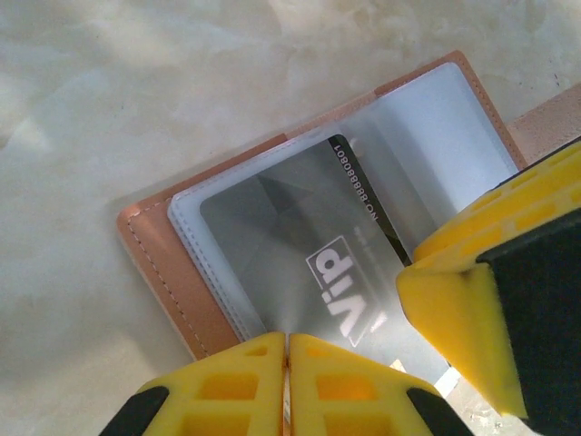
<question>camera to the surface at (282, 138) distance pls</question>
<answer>roughly 11.9 cm</answer>
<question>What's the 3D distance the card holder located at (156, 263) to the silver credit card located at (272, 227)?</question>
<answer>roughly 3.3 cm</answer>
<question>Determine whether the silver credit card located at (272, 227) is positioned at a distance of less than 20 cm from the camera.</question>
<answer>yes</answer>
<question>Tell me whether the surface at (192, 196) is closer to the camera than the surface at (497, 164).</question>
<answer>yes</answer>
